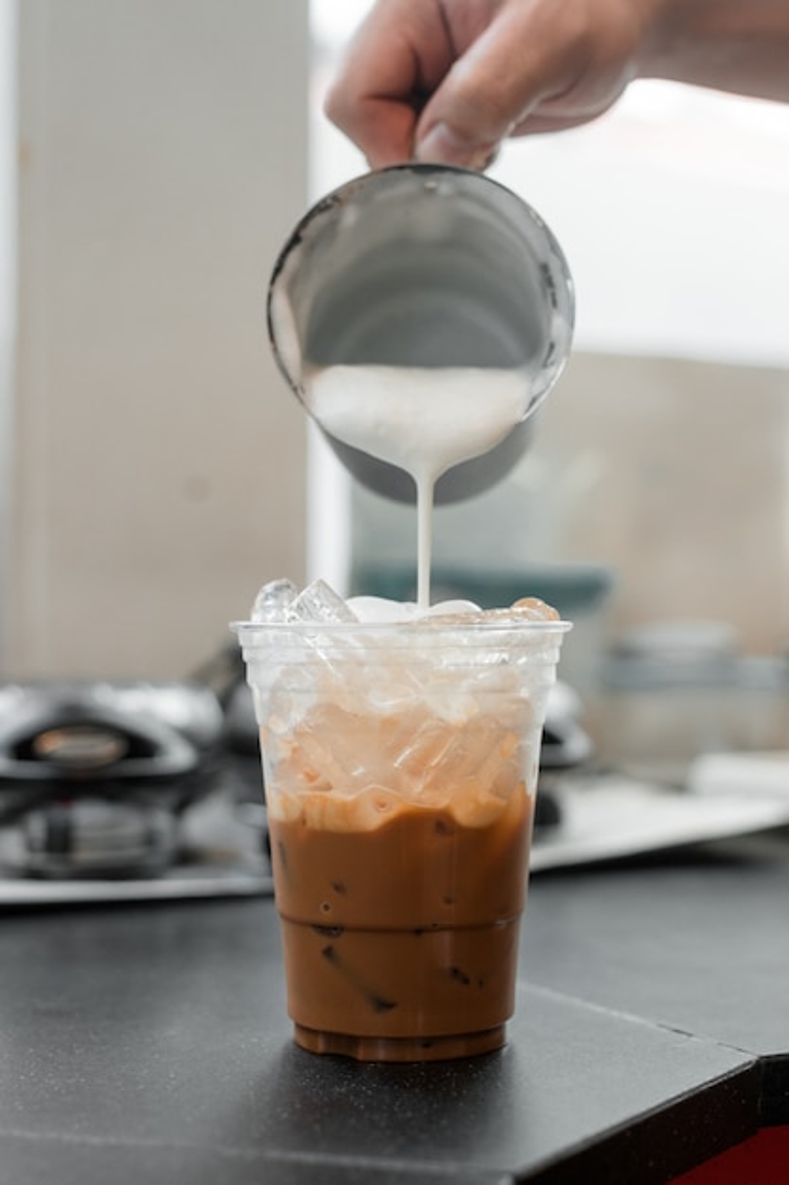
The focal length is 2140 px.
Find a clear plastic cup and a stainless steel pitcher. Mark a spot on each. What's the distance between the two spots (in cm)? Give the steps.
Clear plastic cup: pixel (400, 824), depth: about 53.6 cm
Stainless steel pitcher: pixel (424, 298), depth: about 66.7 cm
Offset in the image plane: about 15.0 cm
Depth offset = 66.7 - 53.6 = 13.1 cm
Total distance = sqrt(offset in the image plane^2 + depth offset^2) = sqrt(15.0^2 + 13.1^2) = 19.9 cm
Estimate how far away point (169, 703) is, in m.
0.80
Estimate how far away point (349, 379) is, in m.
0.62
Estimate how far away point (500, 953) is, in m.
0.55
